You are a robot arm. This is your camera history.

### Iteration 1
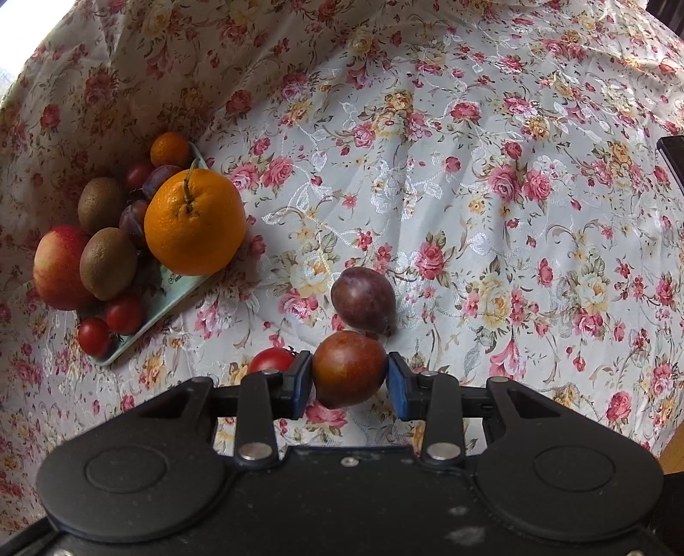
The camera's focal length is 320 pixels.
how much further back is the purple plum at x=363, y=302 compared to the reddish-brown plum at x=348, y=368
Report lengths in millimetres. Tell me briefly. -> About 52 millimeters.
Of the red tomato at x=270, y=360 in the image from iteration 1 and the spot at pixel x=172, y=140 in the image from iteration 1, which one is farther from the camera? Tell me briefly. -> Probably the spot at pixel x=172, y=140 in the image from iteration 1.

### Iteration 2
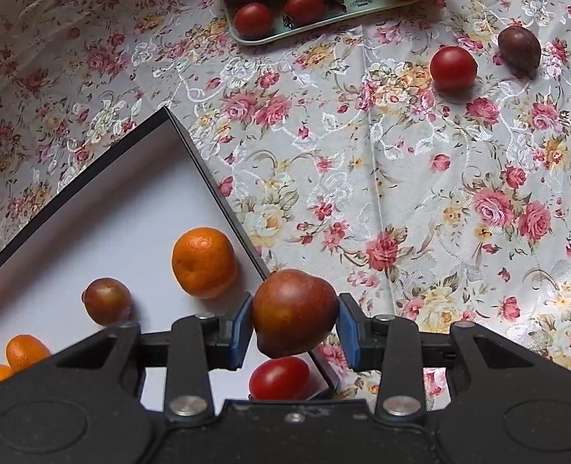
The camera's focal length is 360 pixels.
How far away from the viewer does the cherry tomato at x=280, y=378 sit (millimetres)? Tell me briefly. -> Looks like 186 millimeters.
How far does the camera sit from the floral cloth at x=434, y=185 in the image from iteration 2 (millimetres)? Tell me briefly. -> About 219 millimeters.

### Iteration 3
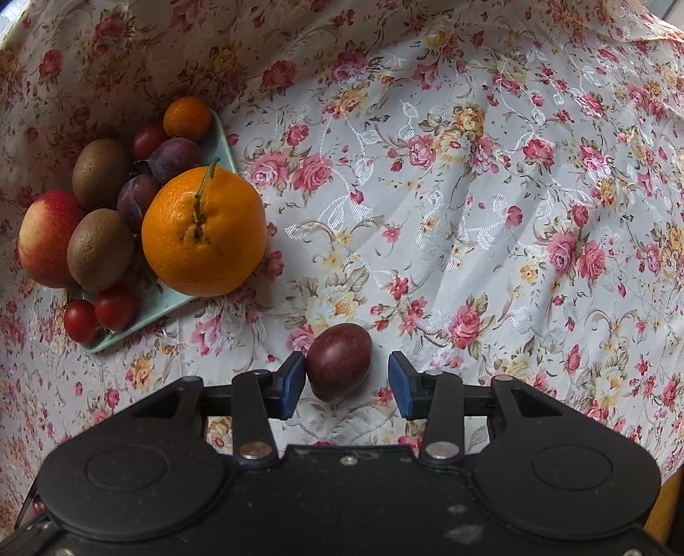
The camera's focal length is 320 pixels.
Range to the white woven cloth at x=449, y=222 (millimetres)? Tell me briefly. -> Maybe 177 millimeters.
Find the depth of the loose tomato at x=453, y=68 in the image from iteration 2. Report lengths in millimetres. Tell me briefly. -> About 215 millimeters.
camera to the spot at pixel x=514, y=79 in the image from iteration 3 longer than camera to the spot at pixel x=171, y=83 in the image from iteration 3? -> yes
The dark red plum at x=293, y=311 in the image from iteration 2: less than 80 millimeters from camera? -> no
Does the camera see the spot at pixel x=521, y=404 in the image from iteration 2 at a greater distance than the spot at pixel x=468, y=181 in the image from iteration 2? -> no
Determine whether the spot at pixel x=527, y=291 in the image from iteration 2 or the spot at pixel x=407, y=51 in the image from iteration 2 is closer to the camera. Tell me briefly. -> It looks like the spot at pixel x=527, y=291 in the image from iteration 2 is nearer.
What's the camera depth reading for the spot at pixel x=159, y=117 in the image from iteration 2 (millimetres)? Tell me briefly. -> The depth is 236 millimeters.
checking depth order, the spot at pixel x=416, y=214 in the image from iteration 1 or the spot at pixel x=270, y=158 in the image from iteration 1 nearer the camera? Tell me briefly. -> The spot at pixel x=416, y=214 in the image from iteration 1 sits closer.
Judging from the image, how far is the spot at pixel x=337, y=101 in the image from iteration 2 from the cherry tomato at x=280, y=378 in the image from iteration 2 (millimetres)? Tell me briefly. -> 191 millimeters
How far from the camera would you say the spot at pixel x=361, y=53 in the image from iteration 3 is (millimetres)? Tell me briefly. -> The depth is 187 millimeters.
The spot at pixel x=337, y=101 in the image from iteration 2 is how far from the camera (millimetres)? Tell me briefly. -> Close to 252 millimeters.
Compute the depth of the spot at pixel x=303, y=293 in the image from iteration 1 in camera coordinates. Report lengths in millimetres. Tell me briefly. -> Close to 203 millimeters.
